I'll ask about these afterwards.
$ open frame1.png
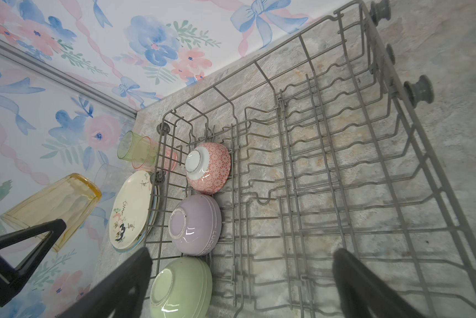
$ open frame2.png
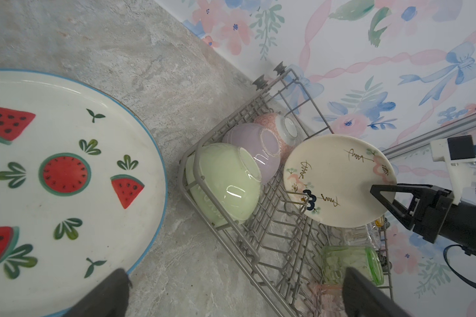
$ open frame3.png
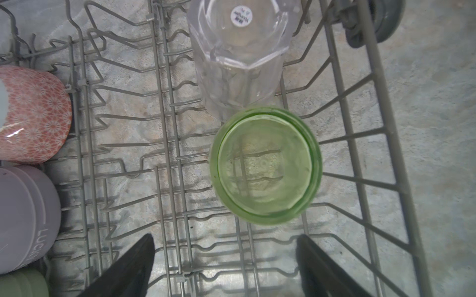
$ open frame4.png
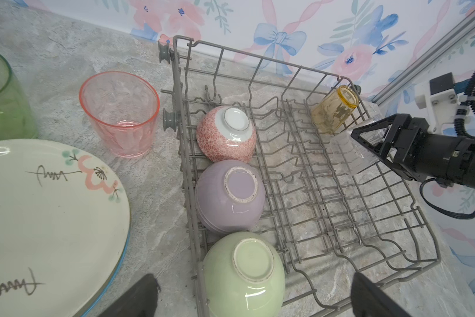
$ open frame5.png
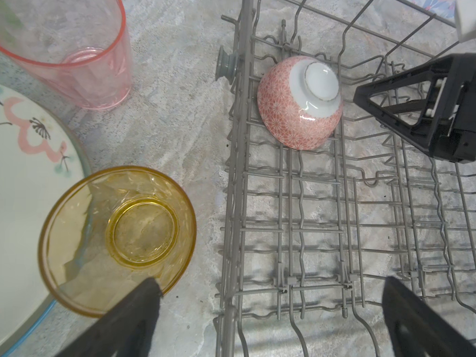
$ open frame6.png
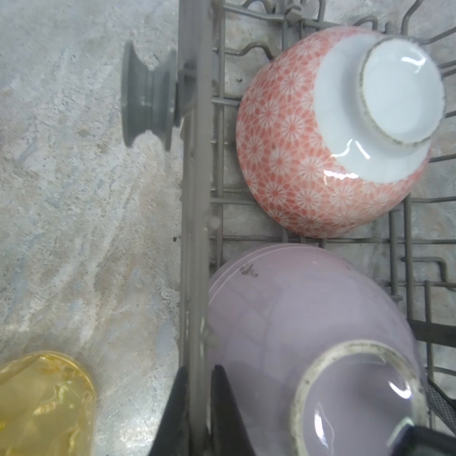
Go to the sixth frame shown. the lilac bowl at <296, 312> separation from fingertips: 1.7 inches
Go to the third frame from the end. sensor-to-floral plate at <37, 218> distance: 8.4 inches
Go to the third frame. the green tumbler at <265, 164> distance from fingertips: 4.3 inches
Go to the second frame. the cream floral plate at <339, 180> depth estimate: 17.1 inches
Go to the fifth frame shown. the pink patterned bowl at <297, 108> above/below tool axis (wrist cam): 0.8 inches up
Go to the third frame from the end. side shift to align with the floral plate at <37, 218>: 9.2 inches to the left
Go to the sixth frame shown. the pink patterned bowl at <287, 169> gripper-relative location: 1.8 inches to the right, 2.2 inches up and 2.6 inches forward
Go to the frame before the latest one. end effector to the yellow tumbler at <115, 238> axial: 3.9 inches
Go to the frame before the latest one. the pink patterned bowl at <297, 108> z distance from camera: 10.0 inches
